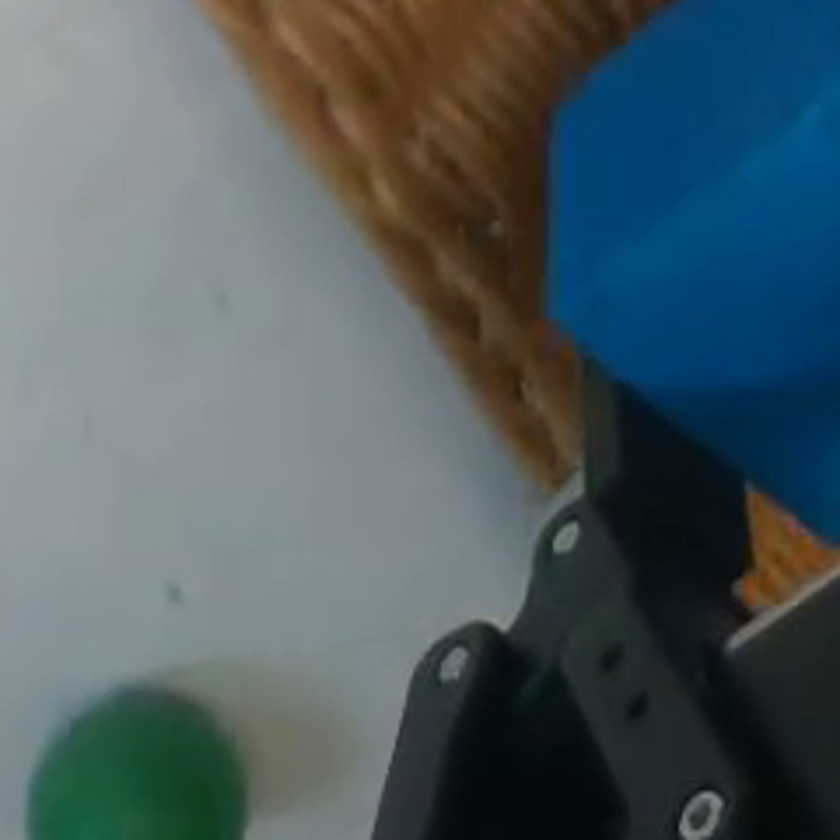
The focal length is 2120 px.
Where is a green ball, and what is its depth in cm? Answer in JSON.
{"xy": [134, 792], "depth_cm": 40.4}
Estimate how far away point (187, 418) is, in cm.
38.9
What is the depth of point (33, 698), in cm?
43.2
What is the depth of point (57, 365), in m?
0.381
